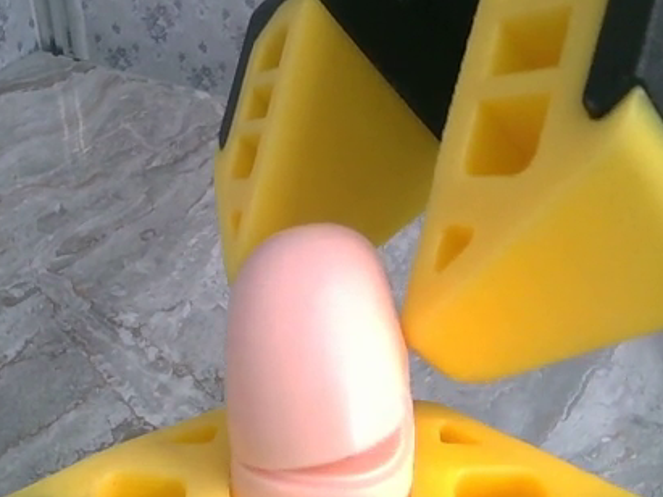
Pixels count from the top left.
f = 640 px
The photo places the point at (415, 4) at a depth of 13.9 cm.
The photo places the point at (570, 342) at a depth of 8.1 cm.
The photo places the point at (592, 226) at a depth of 6.9 cm.
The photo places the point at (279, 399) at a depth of 6.4 cm.
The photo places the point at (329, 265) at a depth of 6.9 cm.
